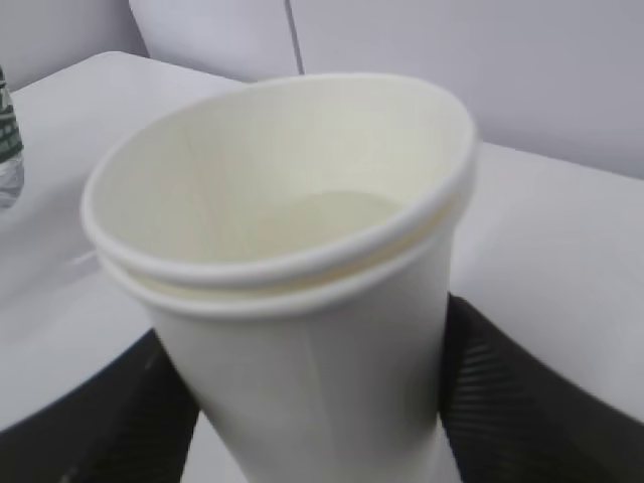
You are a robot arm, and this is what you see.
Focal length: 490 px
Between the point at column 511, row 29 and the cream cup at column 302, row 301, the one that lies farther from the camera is the point at column 511, row 29.
